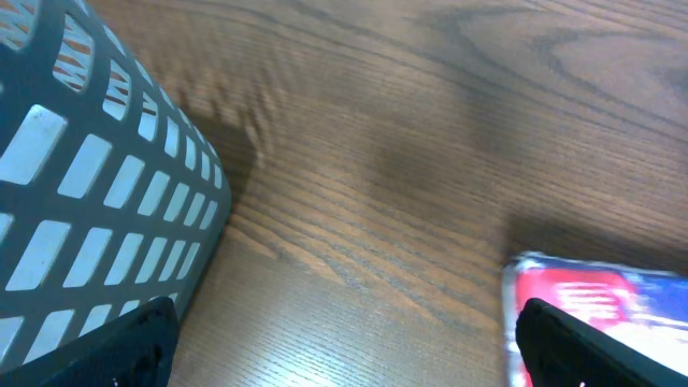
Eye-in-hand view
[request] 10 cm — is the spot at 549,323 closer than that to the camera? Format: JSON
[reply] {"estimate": true}
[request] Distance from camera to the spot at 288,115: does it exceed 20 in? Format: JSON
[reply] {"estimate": false}
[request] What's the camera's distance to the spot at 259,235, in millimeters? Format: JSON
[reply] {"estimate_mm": 294}
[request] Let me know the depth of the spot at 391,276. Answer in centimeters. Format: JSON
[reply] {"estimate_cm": 27.4}
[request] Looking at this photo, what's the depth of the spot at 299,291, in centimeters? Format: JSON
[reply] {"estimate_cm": 27.9}
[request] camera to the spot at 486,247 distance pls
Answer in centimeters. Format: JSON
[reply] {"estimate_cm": 27.1}
